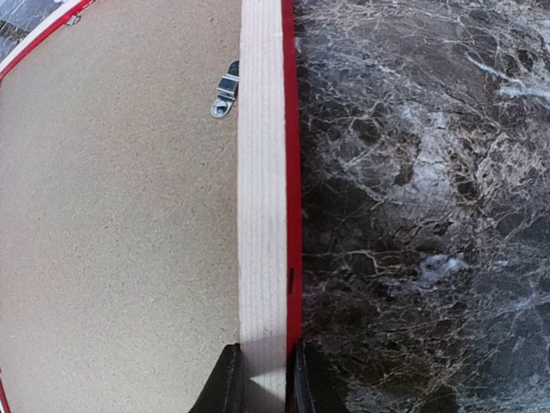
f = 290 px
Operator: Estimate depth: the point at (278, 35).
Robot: About 9.7 centimeters.
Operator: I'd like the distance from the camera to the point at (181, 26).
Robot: About 12.9 centimeters.
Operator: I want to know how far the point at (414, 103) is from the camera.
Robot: About 9.2 centimeters.
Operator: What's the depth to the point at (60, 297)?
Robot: About 14.3 centimeters.
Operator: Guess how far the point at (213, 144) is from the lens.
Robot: About 11.8 centimeters.
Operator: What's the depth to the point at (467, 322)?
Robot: About 8.1 centimeters.
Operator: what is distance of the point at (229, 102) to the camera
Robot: About 11.6 centimeters.
